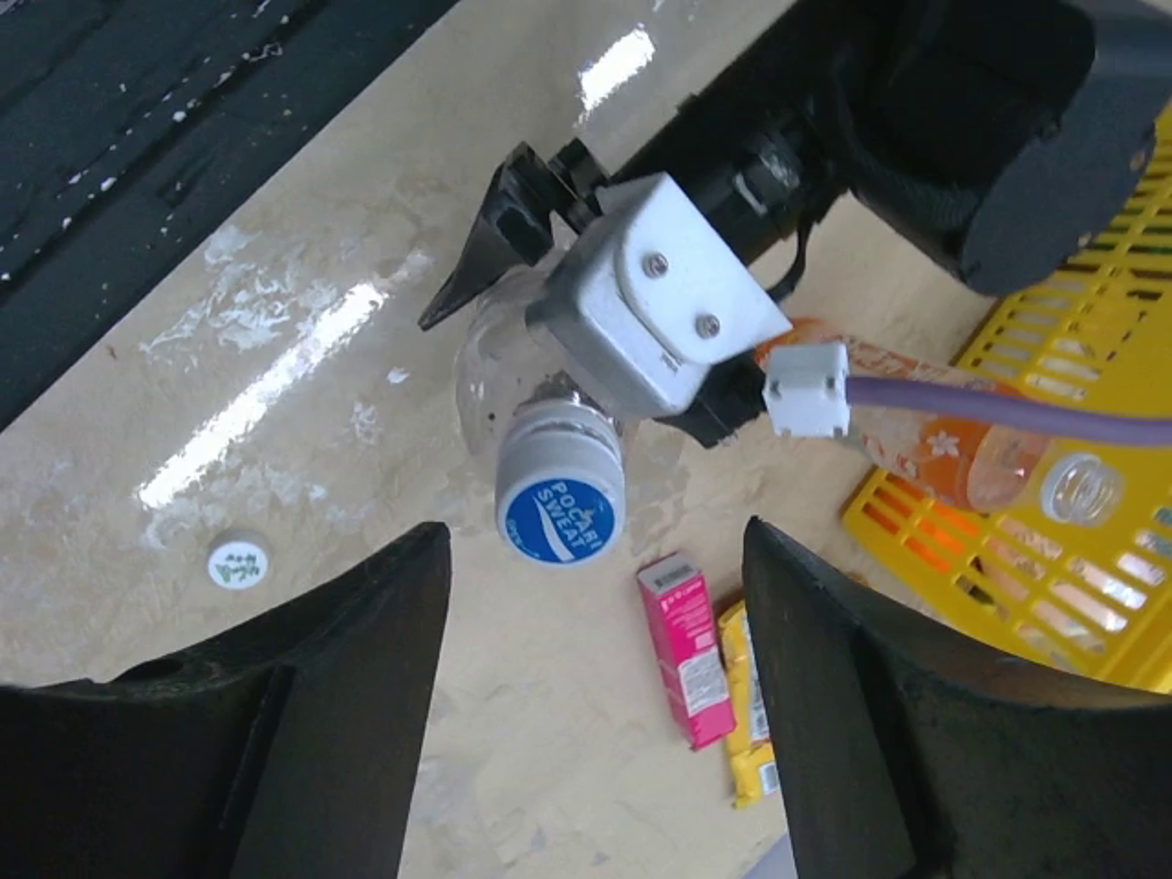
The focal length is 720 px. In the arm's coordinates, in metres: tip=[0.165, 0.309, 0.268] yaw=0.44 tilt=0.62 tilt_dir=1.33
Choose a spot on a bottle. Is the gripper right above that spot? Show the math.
Bottle: pixel (539, 438)
Going straight down, the gripper lands at: (571, 511)
Error right in the image ≈ -0.001 m
Error up in the image ≈ 0.012 m
Image right, in the arm's axes = (cos(yaw), sin(yaw)) = (cos(0.44), sin(0.44)) = (0.905, 0.426)
Image up, in the arm's axes = (-sin(yaw), cos(yaw)) = (-0.426, 0.905)
Move = error right · image right + error up · image up = -0.001 · (0.905, 0.426) + 0.012 · (-0.426, 0.905) = (-0.006, 0.010) m
Target = tip + move = (0.165, 0.309) + (-0.006, 0.010) = (0.159, 0.319) m
Distance to move = √((-0.006)² + 0.010²) = 0.012 m
Lined up (within 0.02 m)? 0.012 < 0.02, so yes
